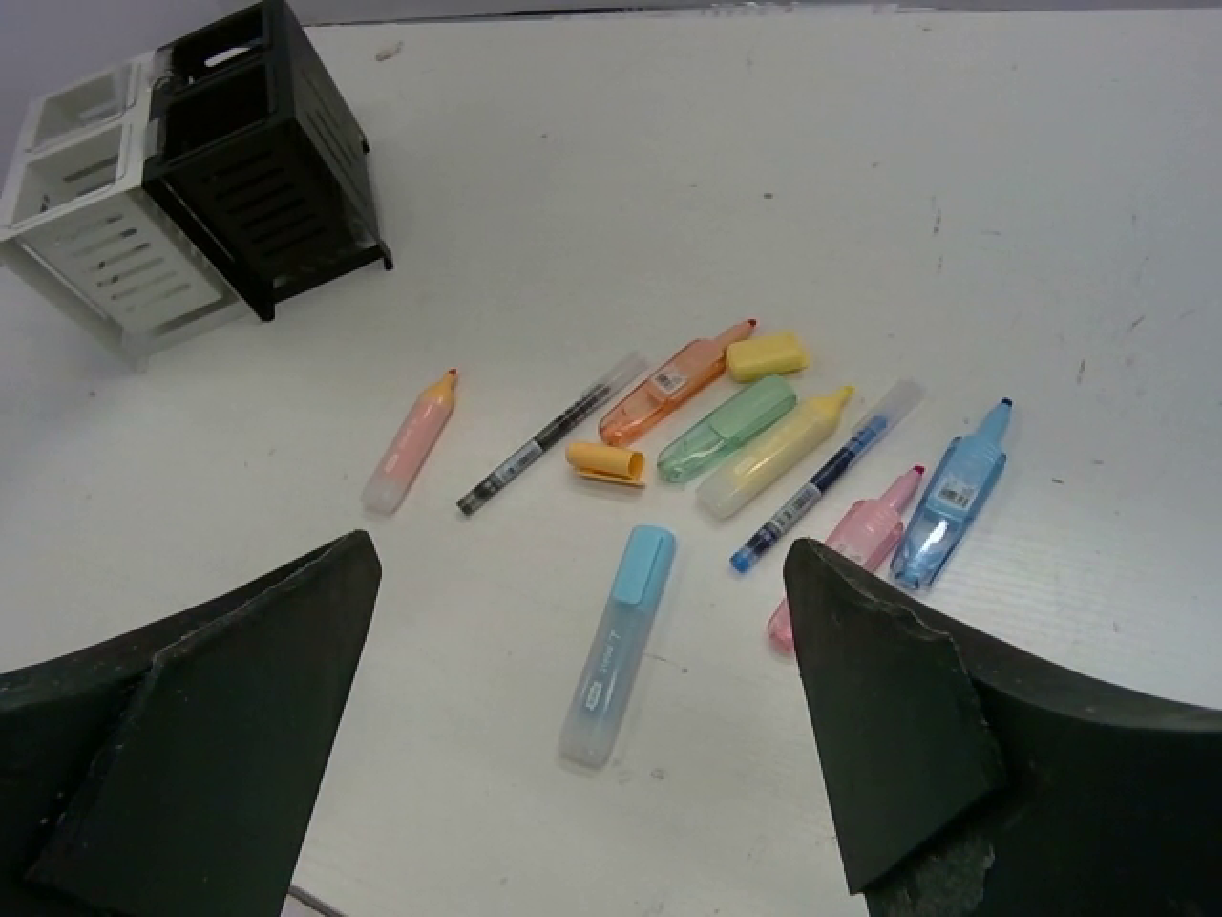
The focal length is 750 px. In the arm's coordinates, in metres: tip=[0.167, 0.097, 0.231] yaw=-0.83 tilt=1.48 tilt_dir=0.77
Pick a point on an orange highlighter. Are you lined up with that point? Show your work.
Orange highlighter: pixel (697, 363)
Spot straight below the gripper: (720, 776)
Gap right in the image ≈ 0.005 m (as if seen from straight overhead; perspective puts the point's pixel left of the landing spot)
Gap up in the image ≈ 0.222 m
Image right, in the arm's axes = (cos(yaw), sin(yaw)) = (cos(-0.83), sin(-0.83)) = (0.675, -0.738)
Image up, in the arm's axes = (-sin(yaw), cos(yaw)) = (0.738, 0.675)
Move = gap right × image right + gap up × image up = 0.005 × (0.675, -0.738) + 0.222 × (0.738, 0.675) = (0.167, 0.146) m
New position = tip + move = (0.167, 0.097) + (0.167, 0.146) = (0.334, 0.243) m
Distance to move = √(0.167² + 0.146²) = 0.222 m
Lined up (within 0.02 m)? 0.222 ≥ 0.02, so no
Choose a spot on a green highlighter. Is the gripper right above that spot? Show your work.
Green highlighter: pixel (728, 428)
Spot straight below the gripper: (720, 776)
Gap right in the image ≈ 0.018 m
Gap up in the image ≈ 0.174 m
Image right, in the arm's axes = (cos(yaw), sin(yaw)) = (cos(-0.83), sin(-0.83)) = (0.675, -0.738)
Image up, in the arm's axes = (-sin(yaw), cos(yaw)) = (0.738, 0.675)
Move = gap right × image right + gap up × image up = 0.018 × (0.675, -0.738) + 0.174 × (0.738, 0.675) = (0.141, 0.104) m
New position = tip + move = (0.167, 0.097) + (0.141, 0.104) = (0.308, 0.201) m
Distance to move = √(0.141² + 0.104²) = 0.175 m
Lined up (within 0.02 m)? 0.175 ≥ 0.02, so no
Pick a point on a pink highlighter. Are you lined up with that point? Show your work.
Pink highlighter: pixel (430, 411)
Spot straight below the gripper: (720, 776)
Gap right in the image ≈ -0.163 m
Gap up in the image ≈ 0.216 m
Image right, in the arm's axes = (cos(yaw), sin(yaw)) = (cos(-0.83), sin(-0.83)) = (0.675, -0.738)
Image up, in the arm's axes = (-sin(yaw), cos(yaw)) = (0.738, 0.675)
Move = gap right × image right + gap up × image up = -0.163 × (0.675, -0.738) + 0.216 × (0.738, 0.675) = (0.049, 0.266) m
New position = tip + move = (0.167, 0.097) + (0.049, 0.266) = (0.216, 0.363) m
Distance to move = √(0.049² + 0.266²) = 0.270 m
Lined up (within 0.02 m)? 0.270 ≥ 0.02, so no
